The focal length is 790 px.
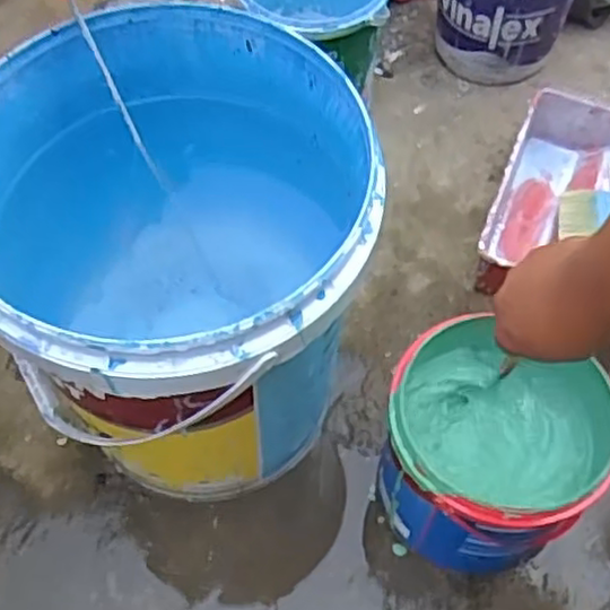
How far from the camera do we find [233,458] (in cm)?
77.3

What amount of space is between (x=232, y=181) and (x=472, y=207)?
37.6 cm

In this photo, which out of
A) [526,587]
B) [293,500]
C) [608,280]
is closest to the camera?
[608,280]

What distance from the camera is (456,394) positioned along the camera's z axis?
2.357 feet

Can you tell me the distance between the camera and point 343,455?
84.4 cm

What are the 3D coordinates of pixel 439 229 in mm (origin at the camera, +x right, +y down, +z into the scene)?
(165, -91, 973)

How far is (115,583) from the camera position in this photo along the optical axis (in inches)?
30.07

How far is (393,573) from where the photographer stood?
761 mm

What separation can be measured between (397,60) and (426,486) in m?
0.773

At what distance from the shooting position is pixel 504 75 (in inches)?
43.85

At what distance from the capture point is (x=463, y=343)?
0.734 metres

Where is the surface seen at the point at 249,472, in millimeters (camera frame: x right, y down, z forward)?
(-57, 169, 783)

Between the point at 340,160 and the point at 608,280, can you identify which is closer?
the point at 608,280

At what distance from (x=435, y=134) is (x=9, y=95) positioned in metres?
0.614

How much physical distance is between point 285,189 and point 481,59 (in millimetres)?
469

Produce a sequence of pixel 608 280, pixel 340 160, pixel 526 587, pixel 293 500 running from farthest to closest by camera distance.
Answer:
pixel 293 500, pixel 526 587, pixel 340 160, pixel 608 280

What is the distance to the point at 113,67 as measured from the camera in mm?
668

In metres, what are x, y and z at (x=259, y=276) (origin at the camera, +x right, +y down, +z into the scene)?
(-0.047, -0.029, 0.798)

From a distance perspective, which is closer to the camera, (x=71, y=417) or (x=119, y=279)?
(x=71, y=417)

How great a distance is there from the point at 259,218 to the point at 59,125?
203 millimetres

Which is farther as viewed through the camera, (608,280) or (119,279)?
(119,279)

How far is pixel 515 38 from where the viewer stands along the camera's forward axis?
1037mm

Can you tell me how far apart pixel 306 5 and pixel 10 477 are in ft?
2.363
